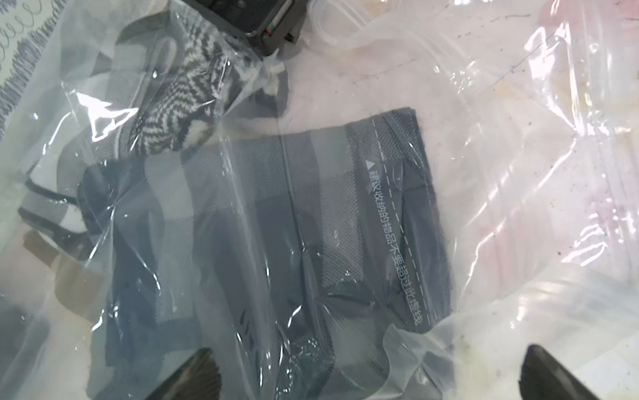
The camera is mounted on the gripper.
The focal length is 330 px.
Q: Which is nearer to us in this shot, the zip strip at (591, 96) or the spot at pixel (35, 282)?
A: The zip strip at (591, 96).
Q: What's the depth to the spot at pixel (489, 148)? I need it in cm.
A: 22.6 cm.
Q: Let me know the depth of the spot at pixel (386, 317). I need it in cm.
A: 23.1 cm.
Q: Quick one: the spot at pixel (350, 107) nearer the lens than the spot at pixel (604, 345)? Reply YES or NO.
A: NO.
